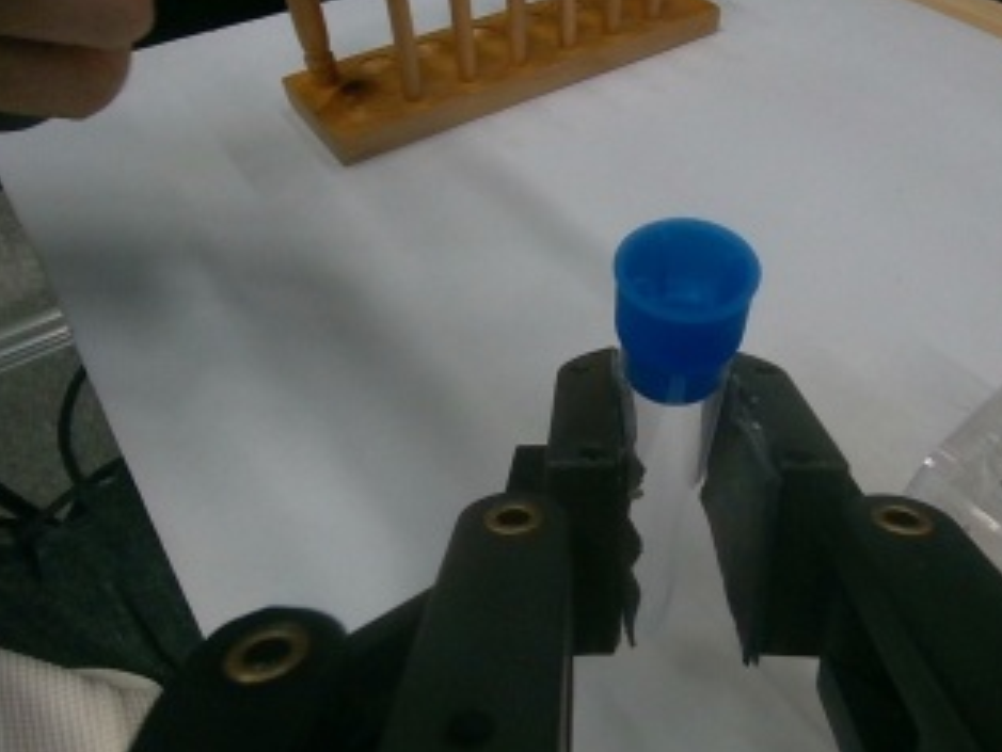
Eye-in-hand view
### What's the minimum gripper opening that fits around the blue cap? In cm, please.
About 1.3 centimeters

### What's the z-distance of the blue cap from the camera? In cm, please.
About 6.9 centimeters

